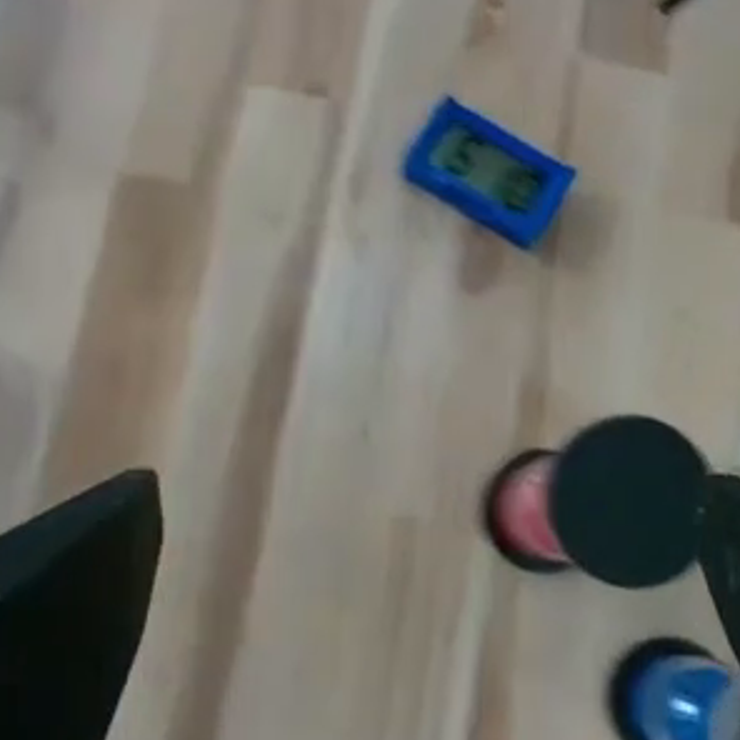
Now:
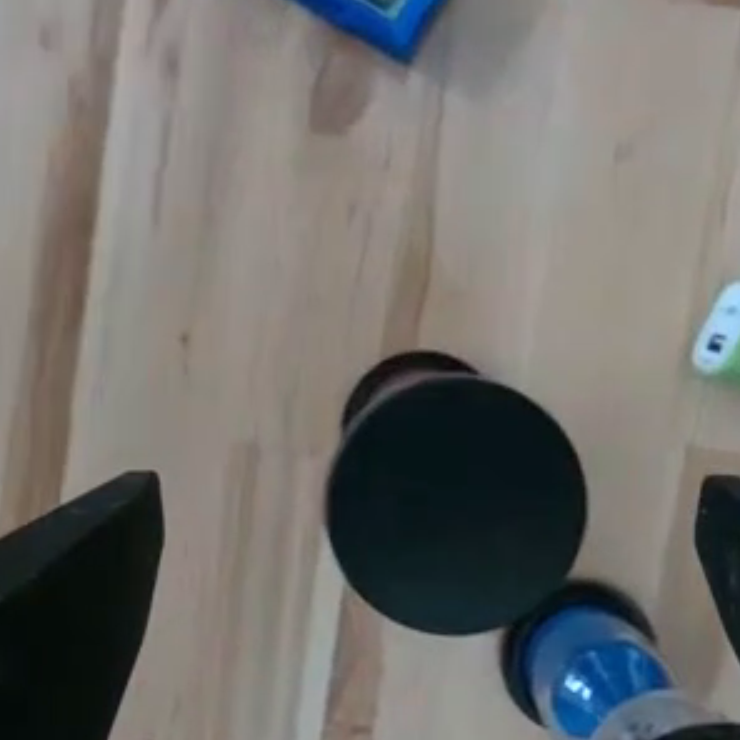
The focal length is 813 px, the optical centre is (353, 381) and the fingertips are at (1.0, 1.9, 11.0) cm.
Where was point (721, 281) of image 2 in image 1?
out of view
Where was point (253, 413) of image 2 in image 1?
[413, 493]
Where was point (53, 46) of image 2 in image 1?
[277, 223]
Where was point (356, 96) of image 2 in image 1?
[491, 270]
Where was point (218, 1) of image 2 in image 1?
[397, 205]
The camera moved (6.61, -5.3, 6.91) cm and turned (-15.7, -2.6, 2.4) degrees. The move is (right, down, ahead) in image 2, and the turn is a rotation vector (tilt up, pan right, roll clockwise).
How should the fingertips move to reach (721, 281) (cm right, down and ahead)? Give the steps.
In image 1: out of view, so can't triangulate
Estimated depth: about 23.5 cm
Right of the camera = (x - centre x) * depth / focal length = (721 - 353) * 23.5 / 813 = 10.6 cm
Down from the camera = (y - centre y) * depth / focal length = (281 - 381) * 23.5 / 813 = -2.9 cm
From the fingertips = (right, down, depth) - fingertips = (10.6, -2.9, 23.5) - (1.0, 1.9, 11.0) = (9.6, -4.8, 12.5) cm
Between the fingers? no
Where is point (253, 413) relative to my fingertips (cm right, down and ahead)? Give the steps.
In image 1: (413, 493)
Lens distortion: small
Corrected for the turn = (413, 493) rotated by (15.7, 2.6, -2.4) degrees = (450, 265)
Shift in x = 450 - 253 = 197 px
Pixels from centre = 450 - 353 = 97 px
Depth = (focal length * move right - pixels from centre * move ahead) / shift = (813 * 6.61 - 97 * 6.91) / 197 = (5373.93 - 670.27) / 197 = 4703.66 / 197 = 23.9 cm
Right of the camera = (x - centre x) * depth / focal length = (253 - 353) * 23.9 / 813 = -2.9 cm
Down from the camera = (y - centre y) * depth / focal length = (413 - 381) * 23.9 / 813 = 0.9 cm
From the fingertips = (right, down, depth) - fingertips = (-2.9, 0.9, 23.9) - (1.0, 1.9, 11.0) = (-3.9, -1.0, 12.9) cm
Between the fingers? no
